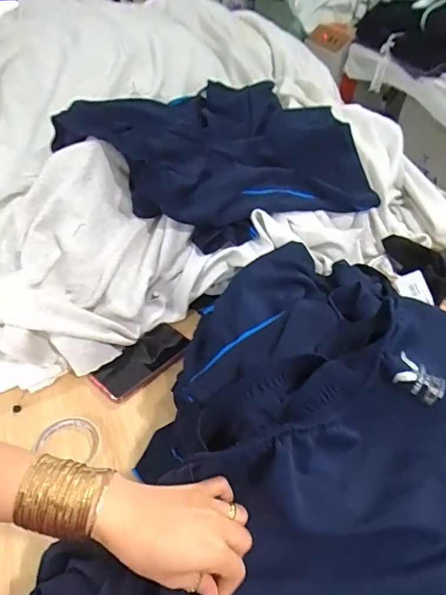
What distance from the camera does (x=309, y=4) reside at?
237.1 cm

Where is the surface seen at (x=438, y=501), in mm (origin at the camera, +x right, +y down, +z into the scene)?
(187, 177, 373)

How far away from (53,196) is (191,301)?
11.36 inches

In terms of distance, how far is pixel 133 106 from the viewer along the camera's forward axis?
815 millimetres

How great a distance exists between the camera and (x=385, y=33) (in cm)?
201.8

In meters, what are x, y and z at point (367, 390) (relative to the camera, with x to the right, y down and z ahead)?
(0.144, 0.093, 0.429)

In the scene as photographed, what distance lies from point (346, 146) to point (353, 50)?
5.276 feet

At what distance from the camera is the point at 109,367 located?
0.692m

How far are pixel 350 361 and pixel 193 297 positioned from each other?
383 mm

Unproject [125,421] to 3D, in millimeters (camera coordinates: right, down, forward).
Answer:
(-145, 184, 638)

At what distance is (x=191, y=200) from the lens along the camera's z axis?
705 millimetres

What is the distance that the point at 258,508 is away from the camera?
0.378m

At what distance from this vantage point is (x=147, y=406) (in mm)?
649

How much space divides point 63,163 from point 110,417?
1.355ft

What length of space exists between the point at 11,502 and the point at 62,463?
4.1cm

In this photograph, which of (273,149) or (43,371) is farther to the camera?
(273,149)

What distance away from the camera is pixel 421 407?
42.4cm

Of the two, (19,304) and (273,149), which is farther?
(273,149)

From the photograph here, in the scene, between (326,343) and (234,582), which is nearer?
(234,582)

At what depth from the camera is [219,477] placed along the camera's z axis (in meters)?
0.386

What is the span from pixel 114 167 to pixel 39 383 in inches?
14.93

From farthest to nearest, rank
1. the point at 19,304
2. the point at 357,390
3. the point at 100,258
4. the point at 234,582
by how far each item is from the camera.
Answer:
the point at 100,258 > the point at 19,304 > the point at 357,390 > the point at 234,582

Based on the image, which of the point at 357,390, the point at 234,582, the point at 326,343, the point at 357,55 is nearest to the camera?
the point at 234,582
